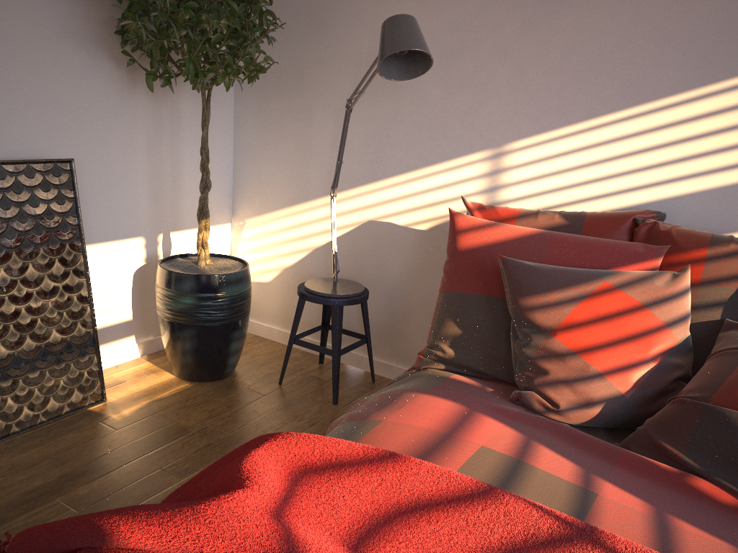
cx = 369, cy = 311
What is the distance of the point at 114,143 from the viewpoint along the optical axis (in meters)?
2.84

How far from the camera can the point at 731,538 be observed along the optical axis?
1314mm

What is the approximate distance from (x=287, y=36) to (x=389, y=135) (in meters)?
0.74

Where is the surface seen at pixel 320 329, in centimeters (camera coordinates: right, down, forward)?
(-24, 9, 319)

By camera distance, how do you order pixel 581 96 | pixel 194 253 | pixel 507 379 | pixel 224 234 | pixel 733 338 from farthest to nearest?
pixel 224 234
pixel 194 253
pixel 581 96
pixel 507 379
pixel 733 338

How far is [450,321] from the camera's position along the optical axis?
2143 millimetres

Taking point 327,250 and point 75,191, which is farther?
point 327,250

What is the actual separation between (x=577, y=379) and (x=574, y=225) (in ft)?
2.51

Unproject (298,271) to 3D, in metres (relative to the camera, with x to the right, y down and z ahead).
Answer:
(-0.38, -0.21, 3.42)

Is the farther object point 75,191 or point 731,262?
point 75,191

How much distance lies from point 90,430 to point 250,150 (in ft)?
5.46

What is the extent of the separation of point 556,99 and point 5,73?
2.10 metres

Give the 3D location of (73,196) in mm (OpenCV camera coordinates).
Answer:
(-1177, -459, 2539)

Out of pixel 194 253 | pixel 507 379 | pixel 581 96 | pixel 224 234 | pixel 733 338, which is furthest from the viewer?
pixel 224 234

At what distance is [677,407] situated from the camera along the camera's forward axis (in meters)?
1.64

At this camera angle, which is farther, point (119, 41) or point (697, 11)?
point (119, 41)

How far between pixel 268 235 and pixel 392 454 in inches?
91.7

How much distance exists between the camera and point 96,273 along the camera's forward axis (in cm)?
292

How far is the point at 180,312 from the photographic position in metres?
2.83

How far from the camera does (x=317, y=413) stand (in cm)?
281

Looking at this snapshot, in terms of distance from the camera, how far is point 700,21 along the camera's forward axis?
221 centimetres

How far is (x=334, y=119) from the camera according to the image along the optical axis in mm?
3087

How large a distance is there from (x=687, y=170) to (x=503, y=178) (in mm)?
702
